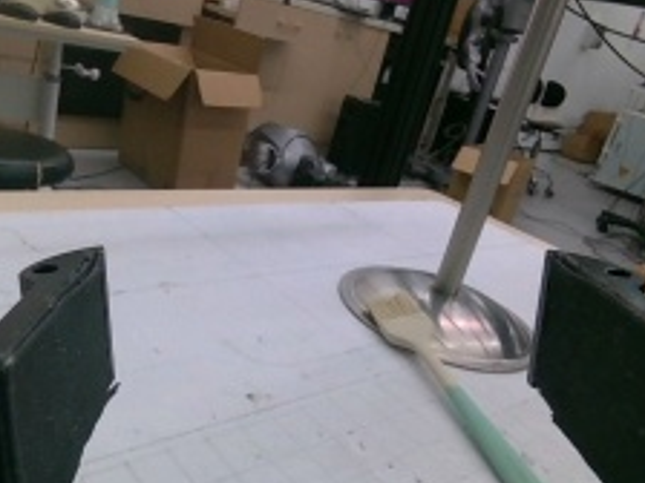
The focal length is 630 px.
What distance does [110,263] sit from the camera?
40.9cm

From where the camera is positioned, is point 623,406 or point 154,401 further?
point 154,401

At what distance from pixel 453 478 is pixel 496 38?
142.66 inches

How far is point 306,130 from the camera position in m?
3.431

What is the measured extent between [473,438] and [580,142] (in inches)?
181.39

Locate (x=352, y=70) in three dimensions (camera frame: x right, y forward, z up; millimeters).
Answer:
(157, 3527, 949)

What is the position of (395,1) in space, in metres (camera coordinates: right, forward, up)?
(0.404, 3.629, 1.362)

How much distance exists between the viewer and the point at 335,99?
3.506 metres

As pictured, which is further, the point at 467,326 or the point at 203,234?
the point at 203,234

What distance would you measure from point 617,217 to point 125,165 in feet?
8.663

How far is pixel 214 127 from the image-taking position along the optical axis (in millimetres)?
2398

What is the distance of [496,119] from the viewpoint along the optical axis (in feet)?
1.374

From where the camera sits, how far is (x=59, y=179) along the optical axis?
1209 millimetres

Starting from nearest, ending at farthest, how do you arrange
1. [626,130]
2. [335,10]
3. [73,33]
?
[73,33] → [335,10] → [626,130]

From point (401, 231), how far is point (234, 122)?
6.247 ft

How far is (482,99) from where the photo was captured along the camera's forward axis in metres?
3.658

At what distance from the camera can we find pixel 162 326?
1.160 ft

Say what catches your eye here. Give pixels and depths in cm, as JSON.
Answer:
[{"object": "brush", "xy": [473, 412], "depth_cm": 34.7}, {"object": "upright pole", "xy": [516, 99], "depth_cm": 41.2}, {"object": "white gridded sheet", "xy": [228, 346], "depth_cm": 35.4}]
